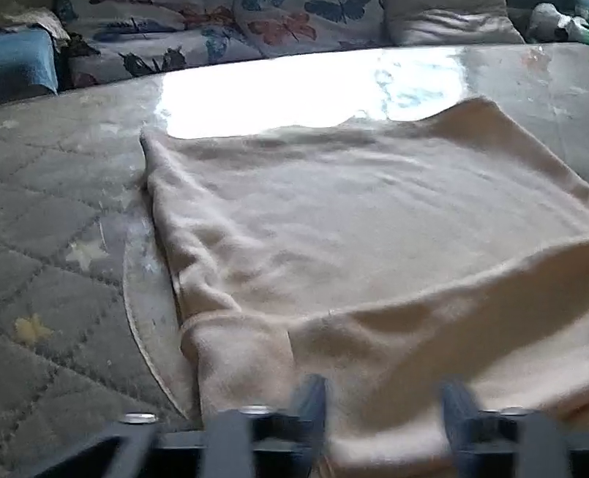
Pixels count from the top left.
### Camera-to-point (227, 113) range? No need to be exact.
approx. 44 cm

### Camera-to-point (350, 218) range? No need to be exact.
approx. 31 cm

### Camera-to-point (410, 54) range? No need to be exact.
approx. 60 cm

